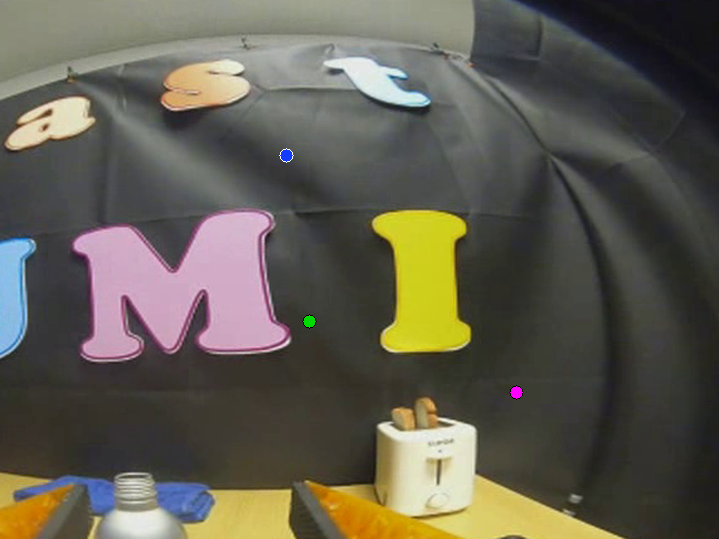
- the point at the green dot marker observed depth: 0.772 m
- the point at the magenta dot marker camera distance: 0.836 m
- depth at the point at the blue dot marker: 0.871 m
